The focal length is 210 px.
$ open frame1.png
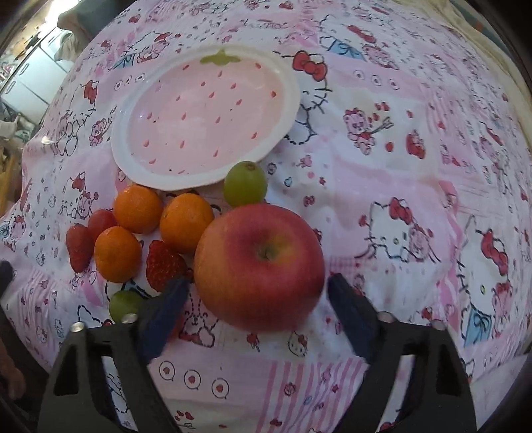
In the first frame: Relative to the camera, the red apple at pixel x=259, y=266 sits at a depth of 9.3 cm.
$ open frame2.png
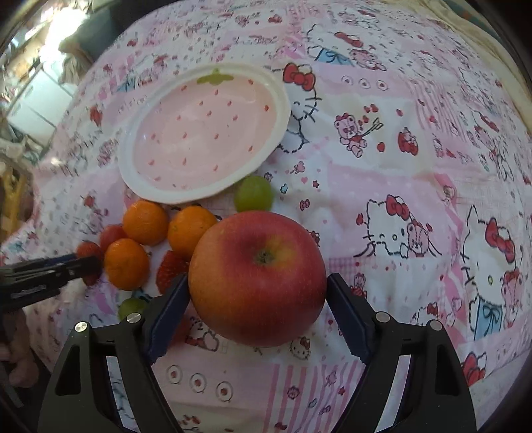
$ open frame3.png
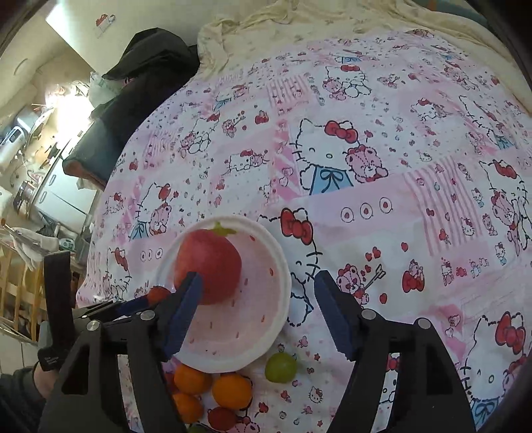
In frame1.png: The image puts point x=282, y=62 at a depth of 17.0 cm.
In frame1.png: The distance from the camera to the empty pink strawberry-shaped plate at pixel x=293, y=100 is 16.4 cm.
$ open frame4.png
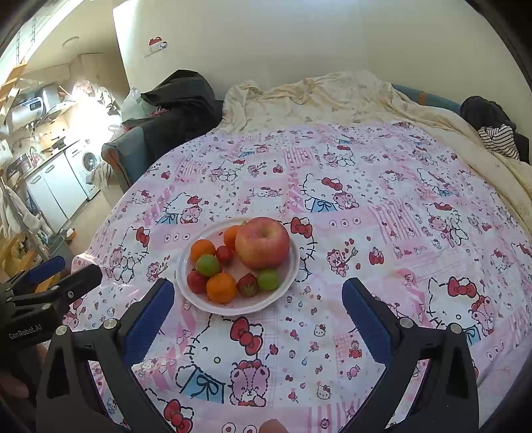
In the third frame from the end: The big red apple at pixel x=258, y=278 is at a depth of 8.8 cm.
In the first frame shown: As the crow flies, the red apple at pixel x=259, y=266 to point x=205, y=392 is 12.1 cm.
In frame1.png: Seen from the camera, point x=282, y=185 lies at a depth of 16.3 cm.
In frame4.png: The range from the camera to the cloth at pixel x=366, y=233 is 30.9 cm.
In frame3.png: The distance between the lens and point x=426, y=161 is 17.6 cm.
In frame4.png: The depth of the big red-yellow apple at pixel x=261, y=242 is 28.2 cm.
